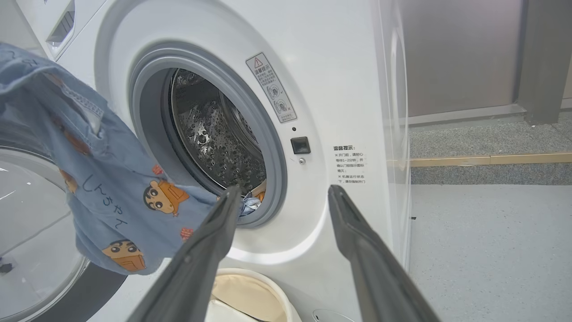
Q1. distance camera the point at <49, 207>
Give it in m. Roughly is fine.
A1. around 0.37 m

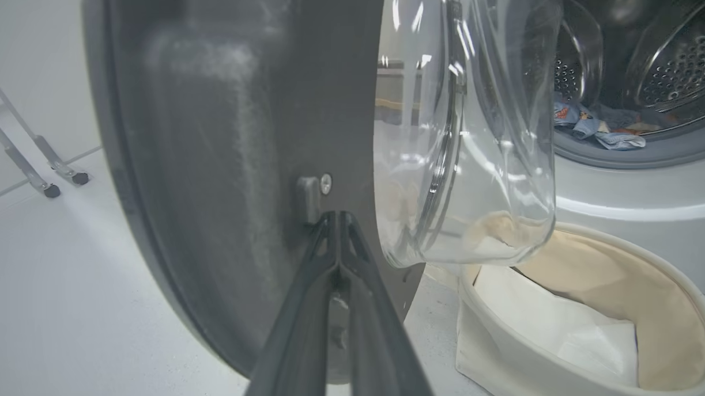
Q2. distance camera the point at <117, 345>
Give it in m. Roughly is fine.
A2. around 0.64 m

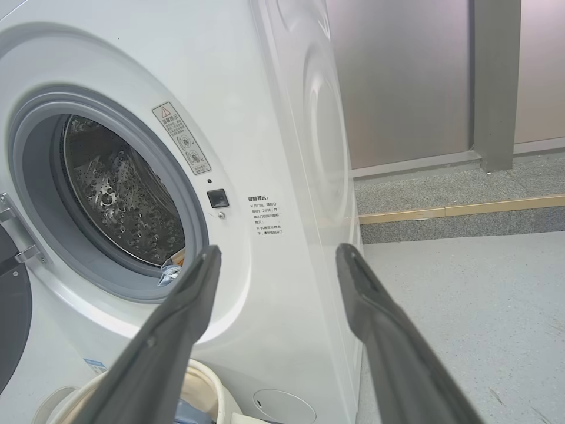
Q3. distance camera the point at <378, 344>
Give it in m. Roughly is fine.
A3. around 0.07 m

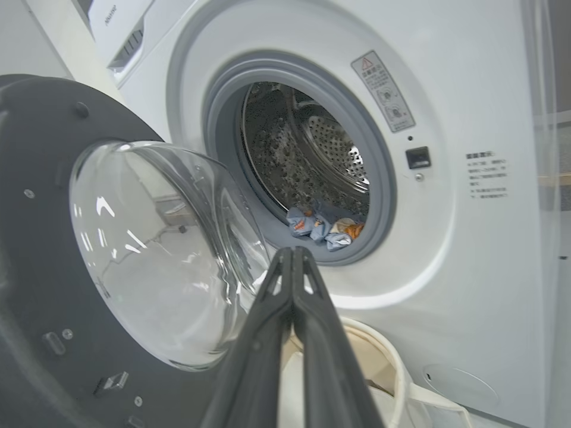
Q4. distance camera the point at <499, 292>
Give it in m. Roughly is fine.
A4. around 0.31 m

